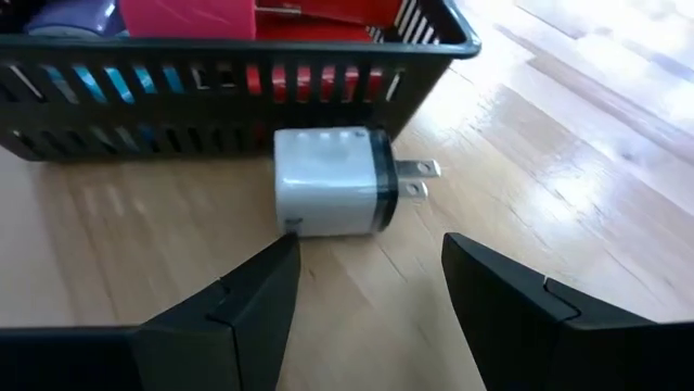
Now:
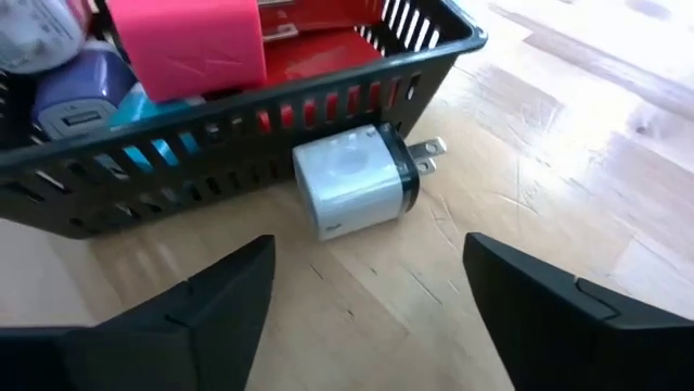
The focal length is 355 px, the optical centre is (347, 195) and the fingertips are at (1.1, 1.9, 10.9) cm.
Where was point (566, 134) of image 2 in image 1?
[556, 150]
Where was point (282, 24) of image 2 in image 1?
[288, 3]
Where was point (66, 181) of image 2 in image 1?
[43, 88]
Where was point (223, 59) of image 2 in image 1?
[211, 12]
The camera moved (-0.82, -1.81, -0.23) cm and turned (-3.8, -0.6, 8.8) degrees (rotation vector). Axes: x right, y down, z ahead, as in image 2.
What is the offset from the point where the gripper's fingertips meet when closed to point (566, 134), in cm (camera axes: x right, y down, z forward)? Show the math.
In image 1: (556, 150)
Lens distortion: small
Corrected for the turn = (556, 150) rotated by (3.8, 0.6, -8.8) degrees = (553, 93)
Disparity in y = 93 - 134 = -41 px
Pixels from centre = 93 - 195 = -102 px
Depth = (focal length * move down - pixels from centre * move ahead) / disparity = (355 * (-1.81) - (-102) * (-0.23)) / (-41) = (-642.55 - 23.46) / (-41) = -666.01 / (-41) = 16.2 cm
Right of the camera = (x - centre x) * depth / focal length = (566 - 347) * 16.2 / 355 = 10.0 cm
Down from the camera = (y - centre y) * depth / focal length = (134 - 195) * 16.2 / 355 = -2.8 cm
From the fingertips = (right, down, depth) - fingertips = (10.0, -2.8, 16.2) - (1.1, 1.9, 10.9) = (8.9, -4.7, 5.3) cm
Between the fingers? no
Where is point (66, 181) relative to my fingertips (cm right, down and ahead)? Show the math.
In image 1: (43, 88)
Lens distortion: small
Corrected for the turn = (43, 88) rotated by (3.8, 0.6, -8.8) degrees = (29, 111)
Disparity in y = 111 - 181 = -70 px
Pixels from centre = 111 - 195 = -84 px
Depth = (focal length * move down - pixels from centre * move ahead) / disparity = (355 * (-1.81) - (-84) * (-0.23)) / (-70) = (-642.55 - 19.32) / (-70) = -661.87 / (-70) = 9.5 cm
Right of the camera = (x - centre x) * depth / focal length = (66 - 347) * 9.5 / 355 = -7.5 cm
Down from the camera = (y - centre y) * depth / focal length = (181 - 195) * 9.5 / 355 = -0.4 cm
From the fingertips = (right, down, depth) - fingertips = (-7.5, -0.4, 9.5) - (1.1, 1.9, 10.9) = (-8.6, -2.3, -1.4) cm
Between the fingers? no
